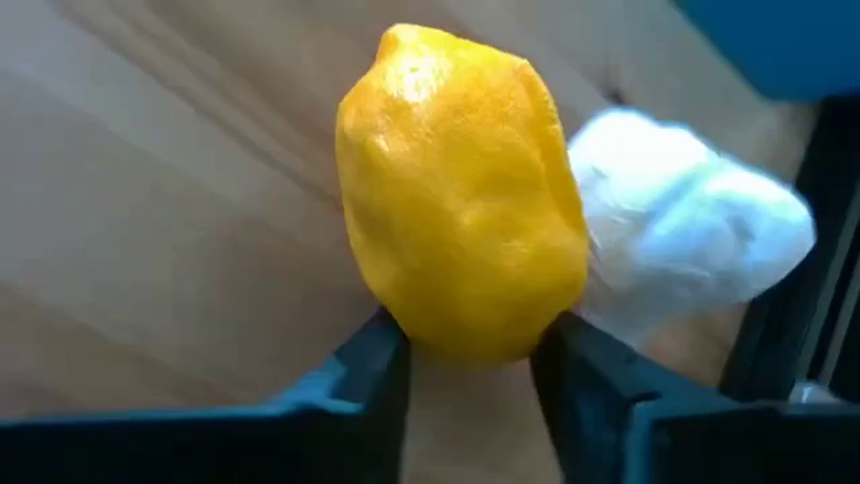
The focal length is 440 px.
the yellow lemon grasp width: 44 millimetres
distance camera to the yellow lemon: 73 millimetres
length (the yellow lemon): 64 millimetres
